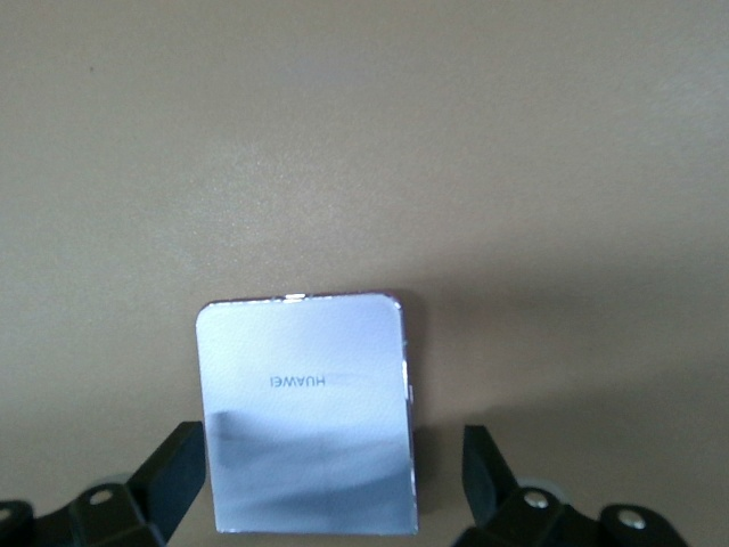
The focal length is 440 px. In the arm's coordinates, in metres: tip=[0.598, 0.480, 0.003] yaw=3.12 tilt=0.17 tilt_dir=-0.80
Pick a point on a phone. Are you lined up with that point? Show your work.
Phone: at (303, 388)
Where the gripper would land: (338, 435)
Gap right in the image ~ -0.010 m
Gap up in the image ~ 0.021 m
Image right, in the arm's axes = (cos(yaw), sin(yaw)) = (cos(3.12), sin(3.12)) = (-1.000, 0.022)
Image up, in the arm's axes = (-sin(yaw), cos(yaw)) = (-0.022, -1.000)
Move = gap right * image right + gap up * image up = -0.010 * (-1.000, 0.022) + 0.021 * (-0.022, -1.000) = (0.010, -0.021) m
New position = tip + move = (0.598, 0.480) + (0.010, -0.021) = (0.608, 0.459) m
Length of the move = sqrt(0.010**2 + (-0.021)**2) = 0.023 m
Lined up (within 0.02 m)? 0.023 >= 0.02, so no
